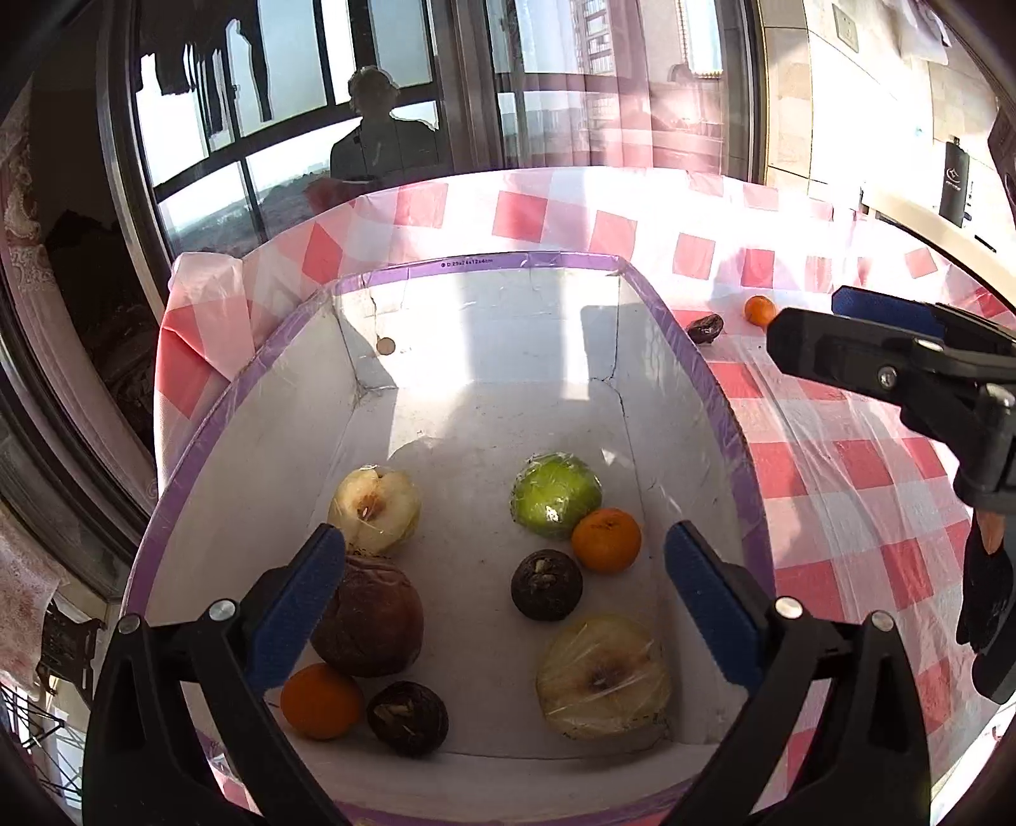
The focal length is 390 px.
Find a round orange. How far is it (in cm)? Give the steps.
Location: (608, 537)
Opposite edges: (583, 565), (631, 516)
Apparent span = √((631 - 583)² + (565 - 516)²) = 69 px
Actual span ≈ 3.7 cm
Distance = focal length × actual span / apparent span = 390 × 3.7 / 69 = 20.9 cm
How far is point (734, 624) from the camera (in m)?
0.065
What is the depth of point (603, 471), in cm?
27.0
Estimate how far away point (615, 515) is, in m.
0.207
